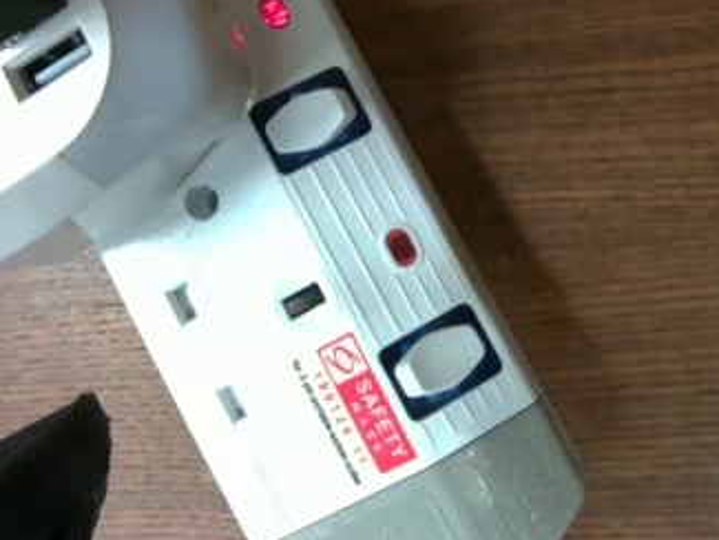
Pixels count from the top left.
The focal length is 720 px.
fingertip-to-white adapter at (173, 129) distance: 6.7 centimeters
